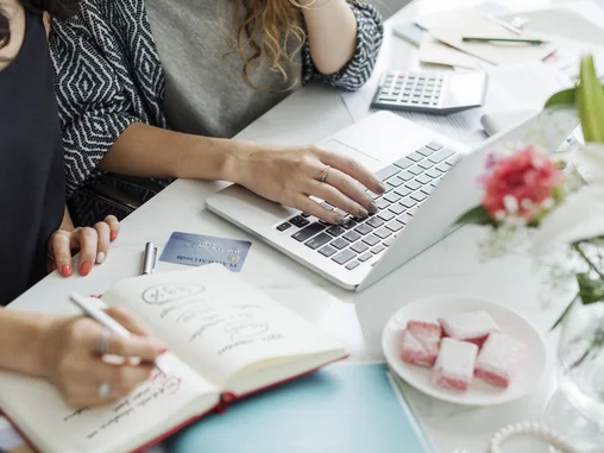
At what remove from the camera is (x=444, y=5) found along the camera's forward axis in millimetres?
1540

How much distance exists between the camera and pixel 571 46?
1.38 m

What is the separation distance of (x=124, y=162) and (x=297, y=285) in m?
0.42

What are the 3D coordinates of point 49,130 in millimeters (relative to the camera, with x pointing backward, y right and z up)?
(-1052, -347, 132)

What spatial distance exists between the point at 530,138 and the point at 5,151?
653 mm

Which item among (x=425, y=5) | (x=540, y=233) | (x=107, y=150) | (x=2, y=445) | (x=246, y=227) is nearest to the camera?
(x=540, y=233)

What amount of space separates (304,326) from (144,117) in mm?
581

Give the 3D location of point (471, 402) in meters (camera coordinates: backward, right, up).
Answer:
(-0.71, 0.16, -0.16)

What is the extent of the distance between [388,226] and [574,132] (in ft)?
1.21

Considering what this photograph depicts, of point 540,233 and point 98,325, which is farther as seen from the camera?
point 98,325

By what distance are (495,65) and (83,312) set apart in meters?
0.91

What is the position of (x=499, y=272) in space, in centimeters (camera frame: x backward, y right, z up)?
(-92, 24, -6)

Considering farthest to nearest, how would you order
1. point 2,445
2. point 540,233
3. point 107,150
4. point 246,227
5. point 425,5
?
point 425,5 → point 107,150 → point 246,227 → point 2,445 → point 540,233

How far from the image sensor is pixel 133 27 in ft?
3.79

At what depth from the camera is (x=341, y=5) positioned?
1251 millimetres

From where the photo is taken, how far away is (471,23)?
4.73 feet

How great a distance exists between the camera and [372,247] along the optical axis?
92 cm

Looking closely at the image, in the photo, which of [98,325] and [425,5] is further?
[425,5]

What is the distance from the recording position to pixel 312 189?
38.0 inches

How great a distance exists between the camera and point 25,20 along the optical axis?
1.01 m

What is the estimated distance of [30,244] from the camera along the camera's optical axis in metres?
1.07

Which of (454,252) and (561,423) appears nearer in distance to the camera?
(561,423)

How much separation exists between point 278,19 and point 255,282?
0.51m
